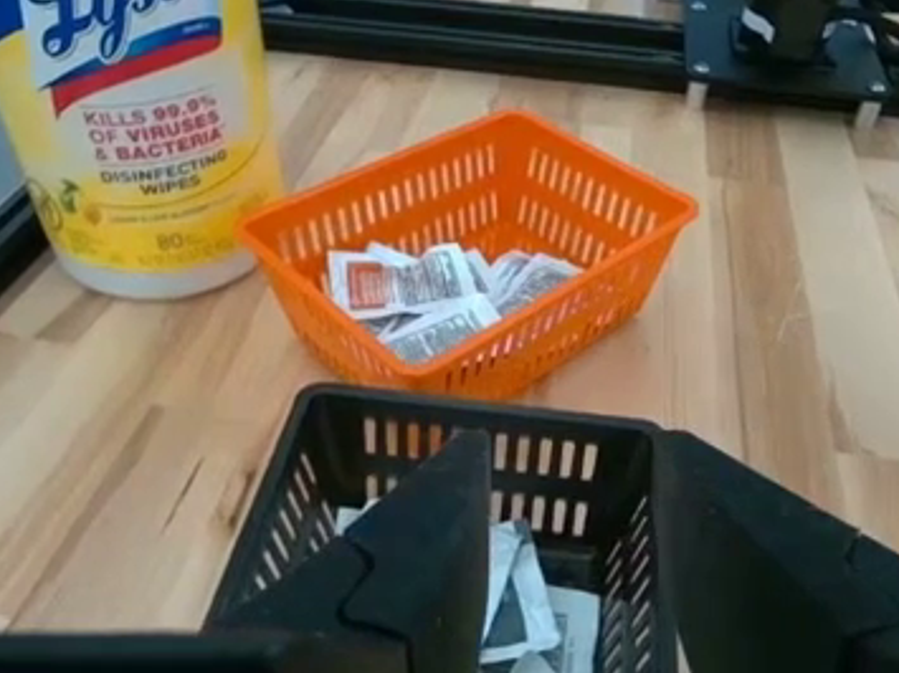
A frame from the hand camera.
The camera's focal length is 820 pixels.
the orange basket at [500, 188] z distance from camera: 16.1 in
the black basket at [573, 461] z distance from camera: 10.2 in
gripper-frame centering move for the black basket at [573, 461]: 0.5 in to the right and 2.8 in down
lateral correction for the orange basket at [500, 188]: left
